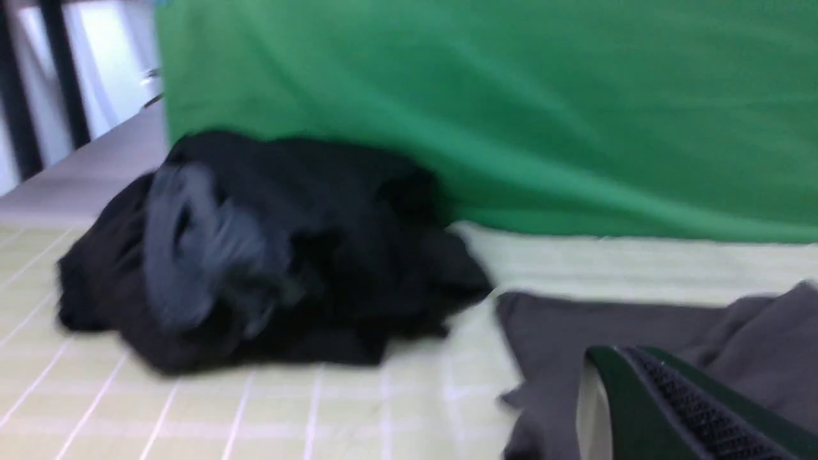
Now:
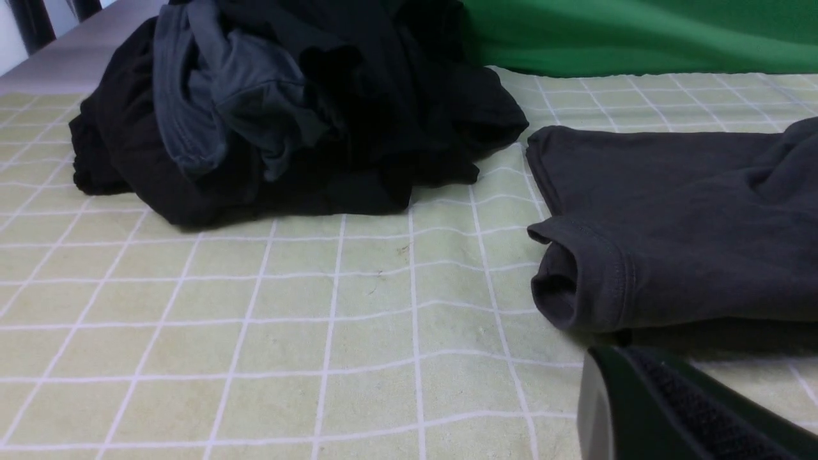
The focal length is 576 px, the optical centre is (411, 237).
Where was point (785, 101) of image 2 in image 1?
[731, 273]
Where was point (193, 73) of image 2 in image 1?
[185, 234]
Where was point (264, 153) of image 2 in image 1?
[246, 311]
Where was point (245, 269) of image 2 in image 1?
[216, 426]
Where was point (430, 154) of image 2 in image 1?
[404, 315]
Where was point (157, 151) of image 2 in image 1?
[144, 303]
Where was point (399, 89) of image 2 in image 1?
[379, 256]
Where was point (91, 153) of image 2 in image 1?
[77, 295]
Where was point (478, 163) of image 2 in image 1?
[450, 320]
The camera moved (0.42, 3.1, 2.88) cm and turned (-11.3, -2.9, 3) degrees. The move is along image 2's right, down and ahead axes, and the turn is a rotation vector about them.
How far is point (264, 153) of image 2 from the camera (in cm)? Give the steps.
Same point in image 1: (246, 311)
Lens distortion: small
With the camera's turn undone = (246, 311) rotated by (11.3, 2.9, -3) degrees = (279, 204)
Shift in y = 204 − 153 = 51 px
Pixels from centre = 204 − 237 = -33 px
Depth = (focal length × move down − pixels from centre × move ahead) ÷ shift = (576 × 3.1 − (-33) × 2.88) ÷ 51 = (1785.6 − (-95.04)) ÷ 51 = 1880.64 ÷ 51 = 36.9 cm
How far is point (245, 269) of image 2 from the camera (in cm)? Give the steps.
Same point in image 1: (216, 426)
Lens distortion: small
With the camera's turn undone = (216, 426) rotated by (11.3, 2.9, -3) degrees = (262, 313)
Shift in y = 313 − 269 = 44 px
Pixels from centre = 313 − 237 = 76 px
Depth = (focal length × move down − pixels from centre × move ahead) ÷ shift = (576 × 3.1 − 76 × 2.88) ÷ 44 = (1785.6 − 218.88) ÷ 44 = 1566.72 ÷ 44 = 35.6 cm
